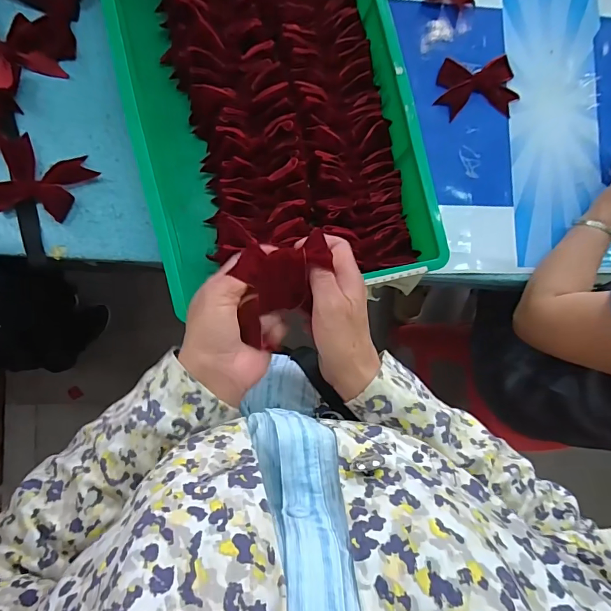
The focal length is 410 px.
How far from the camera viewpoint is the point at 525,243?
685 mm

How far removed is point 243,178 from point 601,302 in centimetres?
49.5

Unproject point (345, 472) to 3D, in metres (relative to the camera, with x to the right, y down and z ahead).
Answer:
(0.023, 0.098, 0.233)

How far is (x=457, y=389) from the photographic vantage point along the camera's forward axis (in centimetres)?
106.2

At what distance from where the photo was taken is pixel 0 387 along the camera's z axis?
44.61 inches

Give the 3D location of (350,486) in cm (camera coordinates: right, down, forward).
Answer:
(2.4, 10.2, 22.3)

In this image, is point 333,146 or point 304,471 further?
point 333,146

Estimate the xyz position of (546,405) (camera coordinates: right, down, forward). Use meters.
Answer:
(0.395, 0.168, 0.685)

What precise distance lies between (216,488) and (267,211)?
43.7 cm

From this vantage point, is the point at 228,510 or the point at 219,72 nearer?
the point at 228,510

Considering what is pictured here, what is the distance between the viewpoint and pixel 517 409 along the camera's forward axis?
2.412ft

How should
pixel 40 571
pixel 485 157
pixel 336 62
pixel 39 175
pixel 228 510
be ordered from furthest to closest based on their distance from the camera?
pixel 485 157
pixel 336 62
pixel 39 175
pixel 40 571
pixel 228 510

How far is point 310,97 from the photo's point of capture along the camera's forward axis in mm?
568

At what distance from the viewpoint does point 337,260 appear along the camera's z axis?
0.328 meters

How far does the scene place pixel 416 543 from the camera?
186 mm

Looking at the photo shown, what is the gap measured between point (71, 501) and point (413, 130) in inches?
22.54

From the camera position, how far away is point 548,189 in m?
0.706

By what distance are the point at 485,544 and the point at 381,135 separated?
1.817 ft

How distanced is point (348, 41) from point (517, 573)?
0.671 meters

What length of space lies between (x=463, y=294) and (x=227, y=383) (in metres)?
1.378

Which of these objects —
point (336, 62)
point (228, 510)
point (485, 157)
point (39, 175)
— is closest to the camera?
point (228, 510)

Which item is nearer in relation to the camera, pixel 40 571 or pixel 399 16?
pixel 40 571

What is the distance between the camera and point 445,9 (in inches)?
27.93
